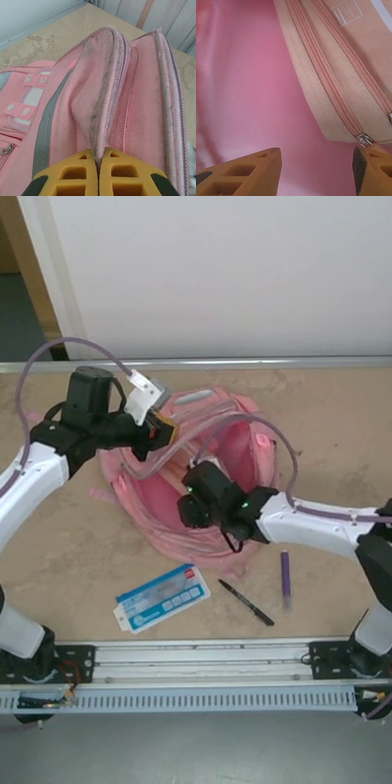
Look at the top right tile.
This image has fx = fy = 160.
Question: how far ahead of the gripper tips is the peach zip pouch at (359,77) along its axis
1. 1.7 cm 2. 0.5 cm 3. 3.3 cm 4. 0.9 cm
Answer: 3. 3.3 cm

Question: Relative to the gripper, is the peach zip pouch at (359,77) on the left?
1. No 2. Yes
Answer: 1. No

